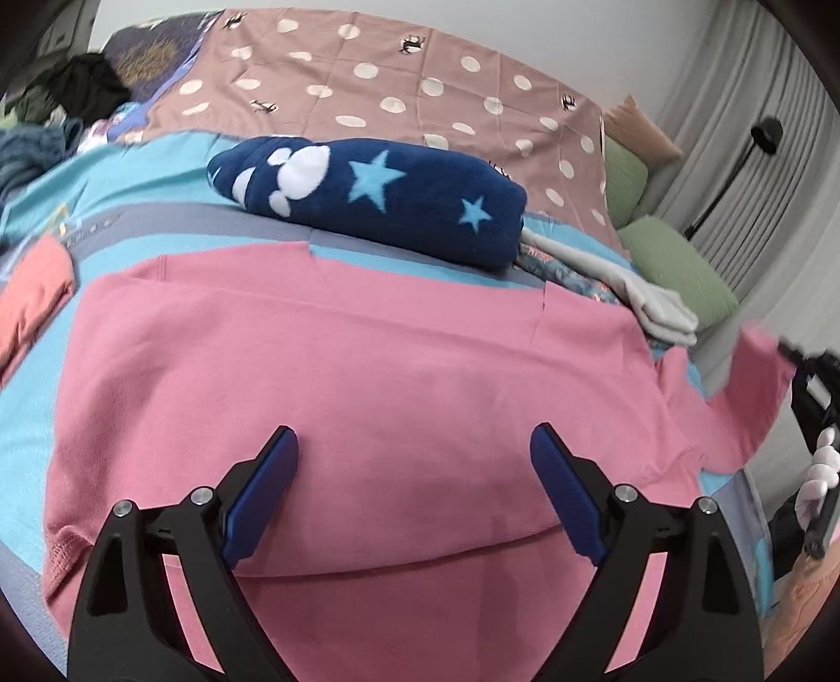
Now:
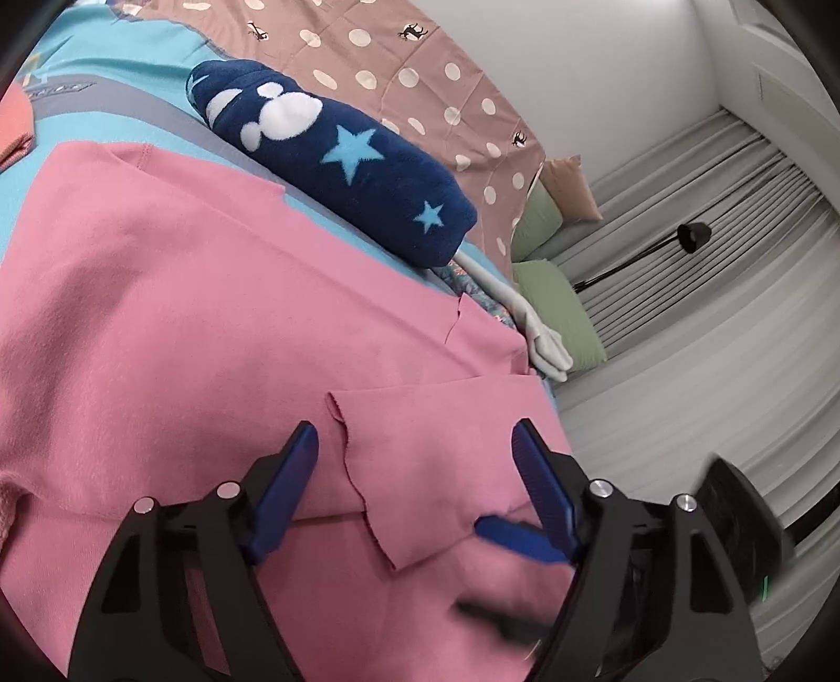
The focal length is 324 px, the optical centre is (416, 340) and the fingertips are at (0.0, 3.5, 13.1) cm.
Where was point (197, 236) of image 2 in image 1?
[212, 321]
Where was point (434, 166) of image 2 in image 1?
[459, 162]
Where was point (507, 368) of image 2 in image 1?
[620, 350]
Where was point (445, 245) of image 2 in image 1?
[502, 237]
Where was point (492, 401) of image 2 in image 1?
[604, 396]
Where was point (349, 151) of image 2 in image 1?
[370, 180]
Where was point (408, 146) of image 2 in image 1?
[427, 152]
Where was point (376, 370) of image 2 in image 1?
[430, 402]
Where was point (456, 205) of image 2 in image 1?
[497, 192]
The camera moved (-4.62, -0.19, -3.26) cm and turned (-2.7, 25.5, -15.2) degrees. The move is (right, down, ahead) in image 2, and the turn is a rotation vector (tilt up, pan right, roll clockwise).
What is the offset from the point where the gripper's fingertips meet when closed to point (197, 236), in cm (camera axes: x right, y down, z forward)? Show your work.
Match in image 1: (212, 321)
Lens distortion: noticeable, but triangulation still works here
Corrected for the turn = (212, 321) rotated by (2.7, -25.5, 15.2) degrees = (-72, 180)
Disparity in x = -72 - 197 = -269 px
Pixels from centre = -72 - 416 = -488 px
Depth = (focal length * move right - pixels from centre * move ahead) / disparity = (324 * (-4.62) - (-488) * (-3.26)) / (-269) = (-1496.88 - 1590.88) / (-269) = -3087.76 / (-269) = 11.5 cm
Right of the camera: about -9.8 cm
Down from the camera: about -4.6 cm
From the fingertips = (right, down, depth) - fingertips = (-9.8, -4.6, 11.5) - (0.0, 3.5, 13.1) = (-9.8, -8.1, -1.6) cm
Between the fingers? no
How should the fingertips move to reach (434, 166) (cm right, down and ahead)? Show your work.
Match in image 1: (459, 162)
Lens distortion: too large to triangulate
Depth: about 27.4 cm
Right of the camera: about 1.7 cm
Down from the camera: about -16.5 cm
From the fingertips = (right, down, depth) - fingertips = (1.7, -16.5, 27.4) - (0.0, 3.5, 13.1) = (1.7, -20.0, 14.3) cm
Between the fingers? no
